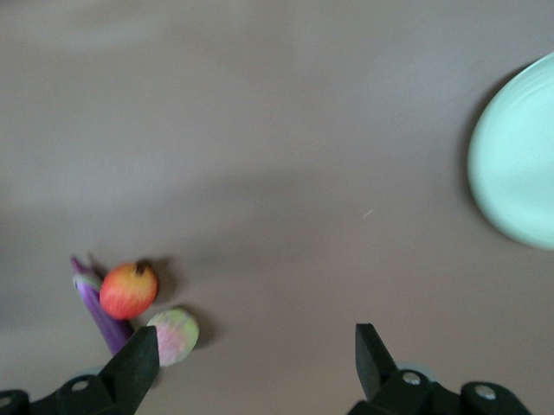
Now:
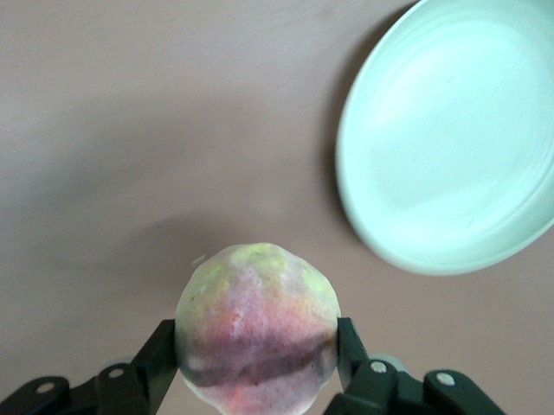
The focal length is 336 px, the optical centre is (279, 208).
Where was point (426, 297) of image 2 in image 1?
[533, 270]
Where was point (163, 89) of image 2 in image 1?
[370, 106]
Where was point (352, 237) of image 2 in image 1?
[476, 211]
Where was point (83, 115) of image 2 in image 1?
[325, 117]
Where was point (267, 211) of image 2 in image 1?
[419, 184]
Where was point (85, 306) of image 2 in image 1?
[296, 230]
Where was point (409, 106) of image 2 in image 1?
[527, 124]
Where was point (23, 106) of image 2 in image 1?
[297, 111]
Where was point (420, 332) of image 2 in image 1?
[527, 300]
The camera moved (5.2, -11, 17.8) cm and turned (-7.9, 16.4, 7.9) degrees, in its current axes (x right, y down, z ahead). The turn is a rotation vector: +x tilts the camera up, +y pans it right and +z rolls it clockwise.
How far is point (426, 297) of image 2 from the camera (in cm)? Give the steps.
In image 1: (533, 270)
Lens distortion: small
With the camera's turn undone = (533, 270) rotated by (7.9, -16.4, -7.9) degrees = (407, 193)
Shift in y = 193 - 297 = -104 px
Pixels from centre = 193 - 208 = -15 px
Depth = (focal length * move down - pixels from centre * move ahead) / shift = (336 * (-11) - (-15) * 17.8) / (-104) = (-3696 - (-267)) / (-104) = -3429 / (-104) = 33.0 cm
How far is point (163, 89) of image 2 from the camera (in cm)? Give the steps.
In image 1: (370, 106)
Lens distortion: small
With the camera's turn undone = (370, 106) rotated by (7.9, -16.4, -7.9) degrees = (256, 51)
Shift in x = 256 - 163 = 93 px
Pixels from centre = 256 - 279 = -23 px
Depth = (focal length * move right - pixels from centre * move ahead) / shift = (336 * 5.2 - (-23) * 17.8) / 93 = (1747.2 - (-409.4)) / 93 = 2156.6 / 93 = 23.2 cm
